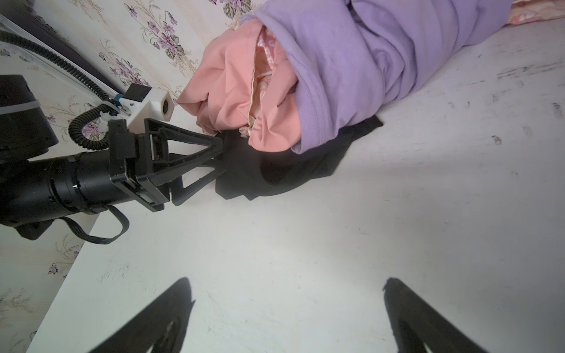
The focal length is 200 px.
**how far left right up down to get on the lavender cloth at x=365, y=49
A) left: 3 in; down: 4 in
B) left: 3 in; up: 4 in
C) right: 3 in; down: 4 in
D) right: 3 in; up: 4 in**
D

**What distance is the black cloth at x=259, y=173 from the robot's fingertips?
A) 1 in
B) 2 in
C) 3 in
D) 5 in**
D

**Question for the scene: gripper goes 13 in ahead in its facing direction — is the lavender cloth at x=365, y=49 still beyond it?
A) No
B) Yes**
A

